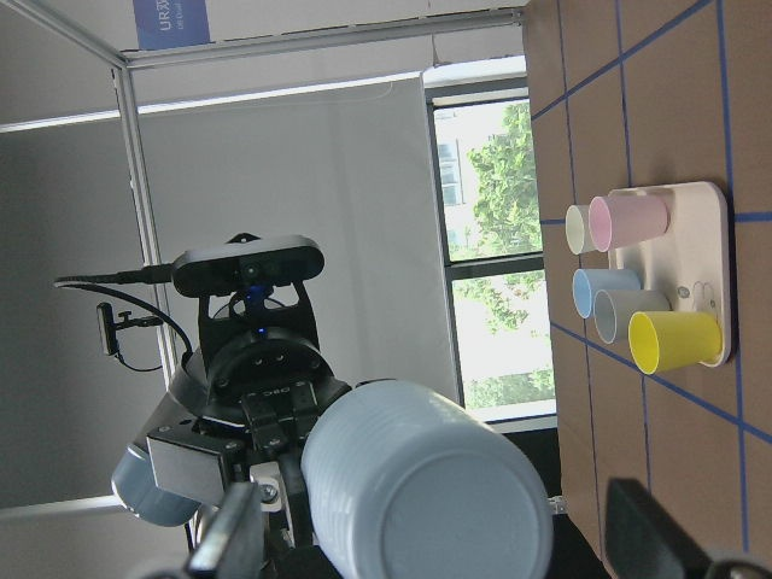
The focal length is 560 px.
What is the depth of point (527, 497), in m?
0.169
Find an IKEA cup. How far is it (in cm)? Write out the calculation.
Position in the image: (588, 280)
Endpoints: (574, 298), (627, 269)
Size in pixels = √((627 − 574)² + (298 − 269)²) = 60 px
Physical size ≈ 9.4 cm
Depth = focal length × physical size ÷ size in pixels = 560 × 9.4 ÷ 60 = 87.7 cm
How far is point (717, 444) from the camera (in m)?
0.702
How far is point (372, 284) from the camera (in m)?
2.342
